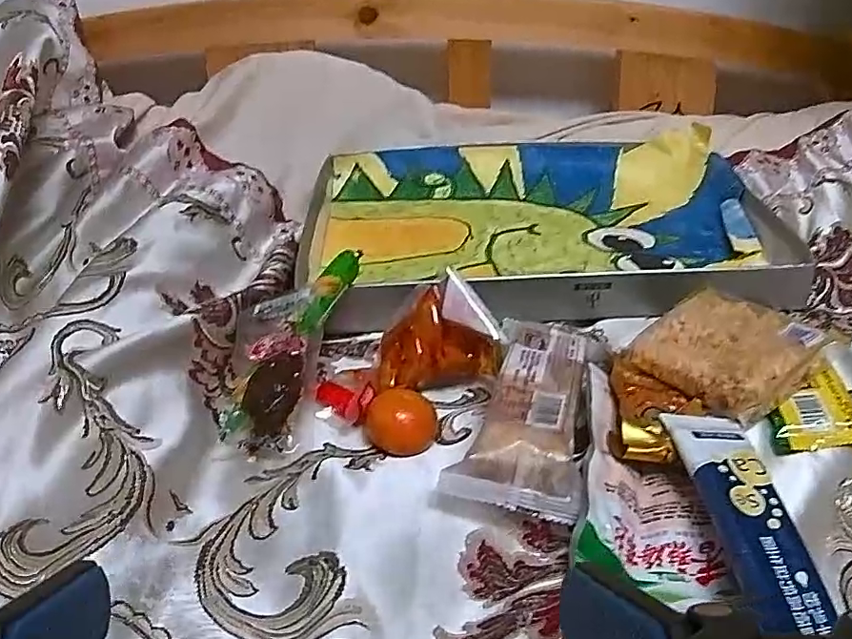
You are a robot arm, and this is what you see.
In the photo, is the yellow packet at (820, 417) right or left of the small orange ball at (402, 421)?
Right
Is the small orange ball at (402, 421) too wide to be grasped by fingers that can open only to 2 centimeters? (Y/N)
Y
